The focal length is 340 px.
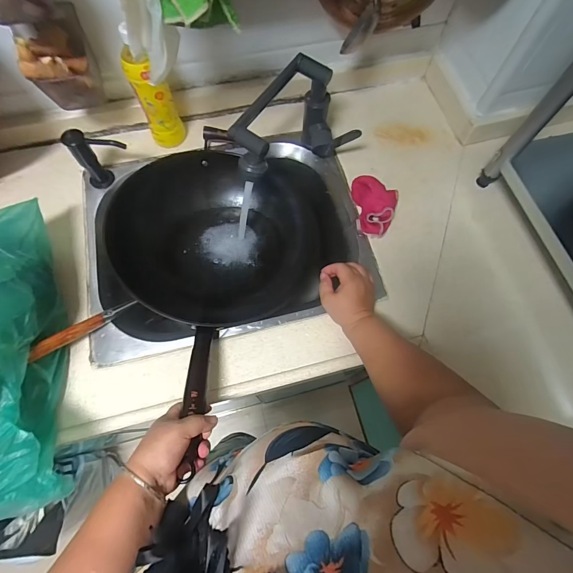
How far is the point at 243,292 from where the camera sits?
2.053 feet

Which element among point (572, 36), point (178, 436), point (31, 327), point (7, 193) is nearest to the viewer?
point (178, 436)

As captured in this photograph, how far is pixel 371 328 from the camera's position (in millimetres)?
466

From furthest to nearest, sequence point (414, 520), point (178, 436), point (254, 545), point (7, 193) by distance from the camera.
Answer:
1. point (7, 193)
2. point (178, 436)
3. point (254, 545)
4. point (414, 520)

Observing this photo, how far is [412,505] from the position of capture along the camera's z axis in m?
0.19

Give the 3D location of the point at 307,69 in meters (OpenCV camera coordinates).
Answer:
(0.036, -0.369, 0.573)

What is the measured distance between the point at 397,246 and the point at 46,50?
25.64 inches

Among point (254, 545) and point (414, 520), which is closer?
point (414, 520)

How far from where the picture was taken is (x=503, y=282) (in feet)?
2.00

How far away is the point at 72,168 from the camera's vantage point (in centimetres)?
66.6

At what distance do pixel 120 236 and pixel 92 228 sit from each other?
12.7 cm

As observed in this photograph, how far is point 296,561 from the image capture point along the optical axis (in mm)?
204

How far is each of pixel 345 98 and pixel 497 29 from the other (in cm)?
29.1

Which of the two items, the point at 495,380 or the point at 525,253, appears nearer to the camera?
the point at 495,380

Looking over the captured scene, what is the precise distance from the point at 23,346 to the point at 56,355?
6.8 centimetres

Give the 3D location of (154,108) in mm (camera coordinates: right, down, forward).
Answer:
(-239, -322, 611)

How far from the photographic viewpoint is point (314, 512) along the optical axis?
9.03 inches

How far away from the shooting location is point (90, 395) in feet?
1.70

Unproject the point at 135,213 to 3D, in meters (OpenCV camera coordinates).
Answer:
(-0.250, -0.121, 0.560)

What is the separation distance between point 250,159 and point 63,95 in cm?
34.1

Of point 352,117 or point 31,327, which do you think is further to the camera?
point 352,117

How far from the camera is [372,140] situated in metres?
0.73

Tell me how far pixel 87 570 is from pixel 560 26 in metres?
0.93
